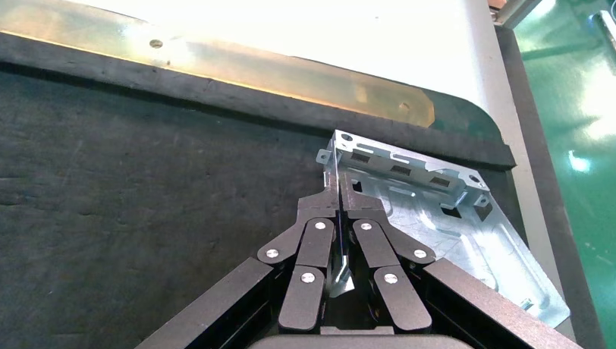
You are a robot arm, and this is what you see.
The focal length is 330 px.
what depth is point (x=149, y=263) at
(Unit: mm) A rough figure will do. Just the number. 169
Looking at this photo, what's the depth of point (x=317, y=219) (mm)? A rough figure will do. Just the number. 120
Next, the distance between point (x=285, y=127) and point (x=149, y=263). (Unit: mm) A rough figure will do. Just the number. 115
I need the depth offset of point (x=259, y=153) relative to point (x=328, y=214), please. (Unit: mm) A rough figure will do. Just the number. 83
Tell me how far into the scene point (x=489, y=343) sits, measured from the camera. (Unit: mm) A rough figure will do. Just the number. 77
